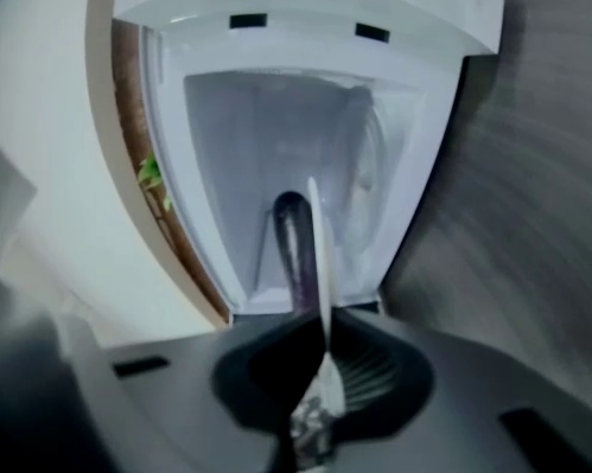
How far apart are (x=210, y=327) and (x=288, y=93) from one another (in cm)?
121.6

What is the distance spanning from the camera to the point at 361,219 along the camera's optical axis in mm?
232

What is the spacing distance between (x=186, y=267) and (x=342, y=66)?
3.134ft

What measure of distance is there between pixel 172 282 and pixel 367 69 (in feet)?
2.899

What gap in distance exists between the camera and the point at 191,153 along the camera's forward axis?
0.124 metres

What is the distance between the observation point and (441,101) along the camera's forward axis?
0.293ft

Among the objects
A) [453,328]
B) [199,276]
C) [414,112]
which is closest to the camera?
[414,112]

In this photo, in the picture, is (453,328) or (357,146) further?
(357,146)

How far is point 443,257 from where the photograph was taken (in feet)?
0.469

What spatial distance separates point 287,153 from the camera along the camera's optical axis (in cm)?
36.1

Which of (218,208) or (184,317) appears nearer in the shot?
(218,208)

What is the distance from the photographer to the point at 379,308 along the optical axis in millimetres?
269

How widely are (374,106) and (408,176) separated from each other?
0.100 metres

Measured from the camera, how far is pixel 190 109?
0.106 m

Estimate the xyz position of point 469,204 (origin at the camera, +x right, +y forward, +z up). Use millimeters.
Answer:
(145, 106, 25)

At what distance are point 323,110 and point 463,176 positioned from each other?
28.7 cm

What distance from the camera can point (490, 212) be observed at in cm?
8.6

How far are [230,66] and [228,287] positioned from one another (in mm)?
242

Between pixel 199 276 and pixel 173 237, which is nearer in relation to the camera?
pixel 173 237

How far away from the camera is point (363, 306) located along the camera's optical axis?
27.2cm

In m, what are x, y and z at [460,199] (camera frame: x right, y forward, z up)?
(0.144, 0.115, 0.031)

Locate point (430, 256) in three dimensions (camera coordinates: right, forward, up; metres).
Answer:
(0.146, 0.163, -0.025)

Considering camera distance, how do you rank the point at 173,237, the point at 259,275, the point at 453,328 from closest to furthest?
1. the point at 453,328
2. the point at 259,275
3. the point at 173,237
